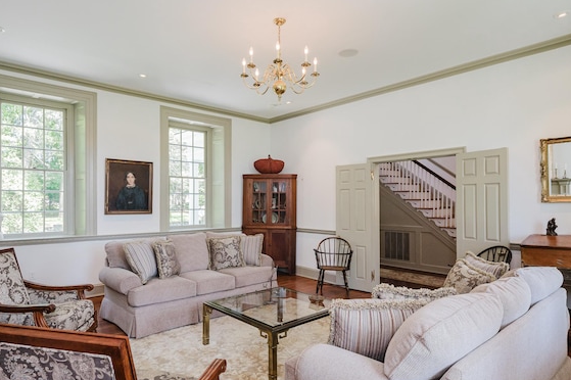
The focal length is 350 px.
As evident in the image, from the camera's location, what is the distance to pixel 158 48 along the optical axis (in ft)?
12.8

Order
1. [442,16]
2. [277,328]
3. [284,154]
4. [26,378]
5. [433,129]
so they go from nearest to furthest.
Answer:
[26,378]
[277,328]
[442,16]
[433,129]
[284,154]

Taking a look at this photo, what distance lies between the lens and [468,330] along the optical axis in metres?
1.40

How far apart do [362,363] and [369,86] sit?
447 centimetres

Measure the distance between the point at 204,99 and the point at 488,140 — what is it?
4183mm

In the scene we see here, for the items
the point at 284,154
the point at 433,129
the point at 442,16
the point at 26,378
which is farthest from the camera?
the point at 284,154

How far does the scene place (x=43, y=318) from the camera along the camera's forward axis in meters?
2.46

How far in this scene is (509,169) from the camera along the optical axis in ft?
13.7

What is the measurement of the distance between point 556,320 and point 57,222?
5575 millimetres

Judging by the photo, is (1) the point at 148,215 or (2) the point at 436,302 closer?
(2) the point at 436,302

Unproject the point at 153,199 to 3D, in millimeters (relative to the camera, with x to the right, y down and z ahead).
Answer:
(-2110, 157, 5510)

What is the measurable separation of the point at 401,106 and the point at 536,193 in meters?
2.04

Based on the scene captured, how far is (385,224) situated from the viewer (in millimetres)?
7625

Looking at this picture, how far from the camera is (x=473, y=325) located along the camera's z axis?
1439mm

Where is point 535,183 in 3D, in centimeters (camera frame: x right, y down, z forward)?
(275, -7, 397)

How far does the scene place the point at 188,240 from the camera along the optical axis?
439 centimetres

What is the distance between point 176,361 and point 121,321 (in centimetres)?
106

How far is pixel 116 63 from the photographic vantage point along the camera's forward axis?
430cm

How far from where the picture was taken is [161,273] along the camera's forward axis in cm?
388

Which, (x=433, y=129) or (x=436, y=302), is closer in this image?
(x=436, y=302)

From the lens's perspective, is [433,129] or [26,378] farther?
[433,129]

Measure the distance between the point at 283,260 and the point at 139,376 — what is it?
4514 mm

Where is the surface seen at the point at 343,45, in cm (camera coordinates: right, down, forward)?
(63, -157, 389)
